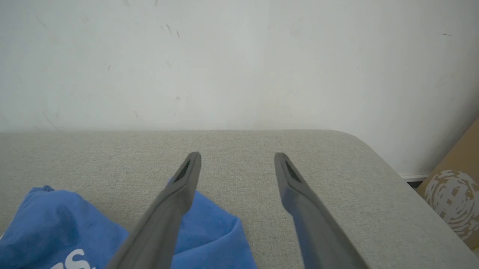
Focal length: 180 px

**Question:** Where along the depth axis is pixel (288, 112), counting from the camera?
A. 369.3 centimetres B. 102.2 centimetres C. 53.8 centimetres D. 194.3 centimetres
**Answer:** C. 53.8 centimetres

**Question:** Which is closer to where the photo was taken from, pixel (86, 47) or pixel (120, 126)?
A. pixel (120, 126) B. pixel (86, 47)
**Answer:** B. pixel (86, 47)

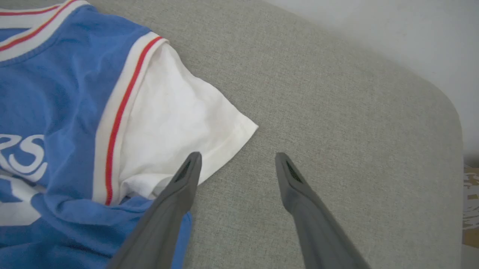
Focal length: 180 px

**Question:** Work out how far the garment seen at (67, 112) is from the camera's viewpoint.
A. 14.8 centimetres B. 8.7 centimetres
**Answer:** A. 14.8 centimetres

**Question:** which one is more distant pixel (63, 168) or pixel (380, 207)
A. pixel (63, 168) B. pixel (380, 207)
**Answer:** B. pixel (380, 207)

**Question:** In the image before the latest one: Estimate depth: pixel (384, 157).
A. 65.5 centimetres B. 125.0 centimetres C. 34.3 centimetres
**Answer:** A. 65.5 centimetres

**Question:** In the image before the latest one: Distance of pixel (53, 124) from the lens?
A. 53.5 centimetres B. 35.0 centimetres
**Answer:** A. 53.5 centimetres

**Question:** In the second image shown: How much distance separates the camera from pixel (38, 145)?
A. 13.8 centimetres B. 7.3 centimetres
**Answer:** A. 13.8 centimetres

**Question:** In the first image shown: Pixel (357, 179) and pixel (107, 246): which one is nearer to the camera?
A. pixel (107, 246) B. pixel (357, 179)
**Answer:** A. pixel (107, 246)

